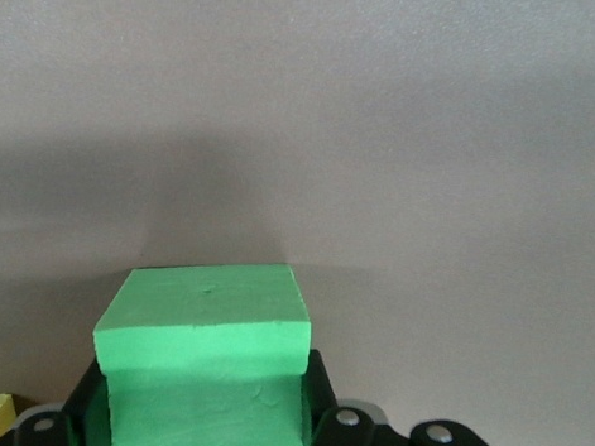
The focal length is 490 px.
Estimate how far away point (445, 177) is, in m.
0.18
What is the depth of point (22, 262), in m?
0.20
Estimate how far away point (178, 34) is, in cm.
17.0
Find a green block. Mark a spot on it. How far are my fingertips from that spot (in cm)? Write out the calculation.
Where the fingertips would meet: pixel (208, 372), depth: about 16.4 cm
Green block: pixel (202, 346), depth: about 13.3 cm
Forward = object depth - fingertip depth = 13.3 - 16.4 = -3.1 cm
Right of the fingertips: about 0.0 cm
Down from the fingertips: about -1.8 cm
Straight-line distance = sqrt(forward^2 + right^2 + down^2) = sqrt((-3.1)^2 + 0.0^2 + (-1.8)^2) = 3.6 cm
